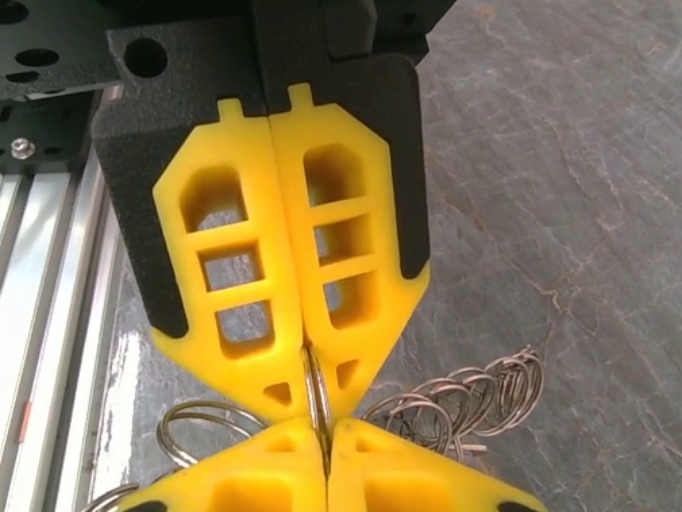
Would you say the spot at pixel (47, 133) sits under 60 centimetres away from the camera? (Y/N)

Y.

What is the depth value of the spot at pixel (176, 123)? No need to be exact. Don't use digits.

Eight centimetres.

If you measured straight from the spot at pixel (47, 133) to the spot at pixel (470, 459) with a ruler, what would you get? No need to be exact. Don't use digits.

Thirty-two centimetres.

